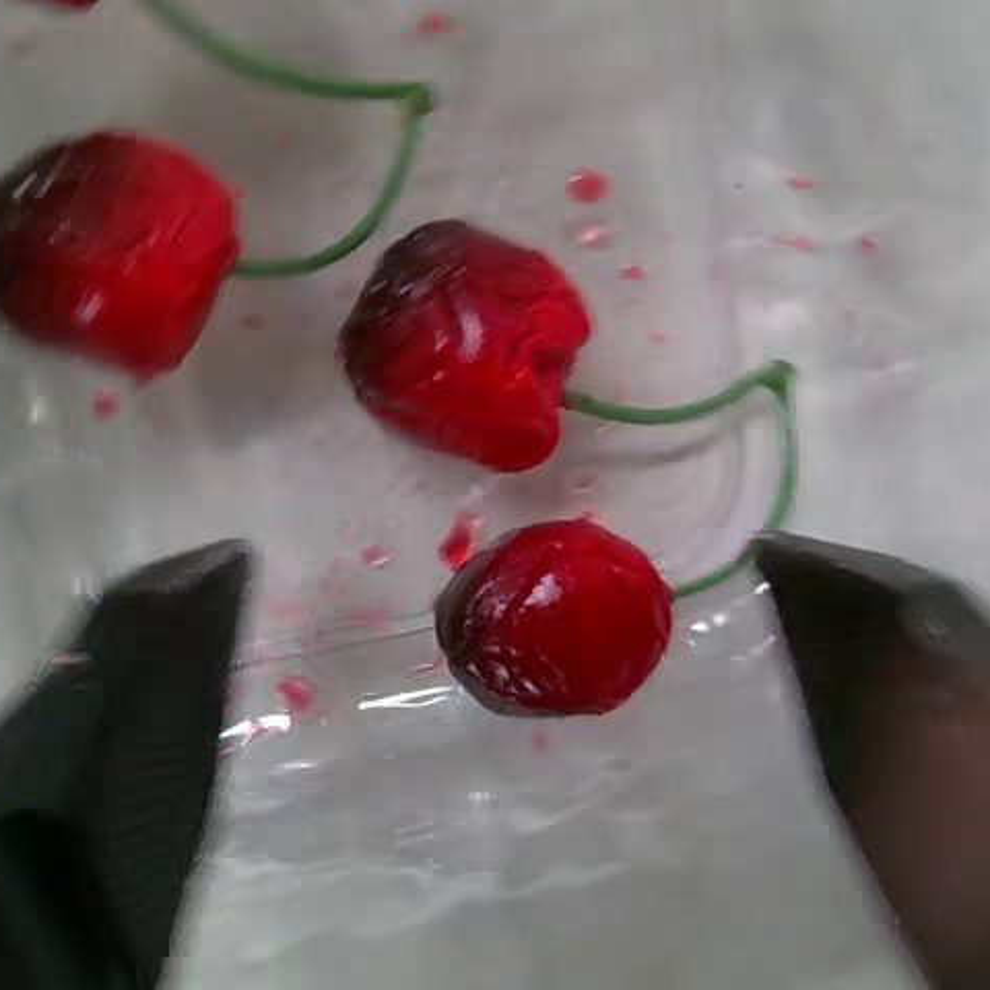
Measure the width of the cherry at (x=551, y=613) from the image. Measure in cm.
Answer:
2.9
Checking: how far is the cherry at (x=551, y=613) from my camera right now, in cm?
Answer:
9.9
